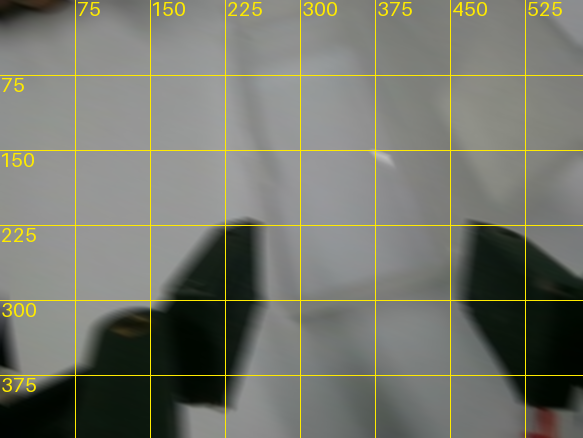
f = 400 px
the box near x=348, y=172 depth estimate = 19.8 cm
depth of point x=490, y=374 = 13.9 cm
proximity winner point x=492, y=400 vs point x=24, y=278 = Point x=492, y=400
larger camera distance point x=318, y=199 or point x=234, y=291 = Point x=318, y=199
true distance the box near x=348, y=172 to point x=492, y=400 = 11.6 cm
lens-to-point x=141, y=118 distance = 25.0 cm
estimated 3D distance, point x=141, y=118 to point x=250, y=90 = 6.9 cm
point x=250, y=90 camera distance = 24.4 cm
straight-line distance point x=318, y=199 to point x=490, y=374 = 10.5 cm
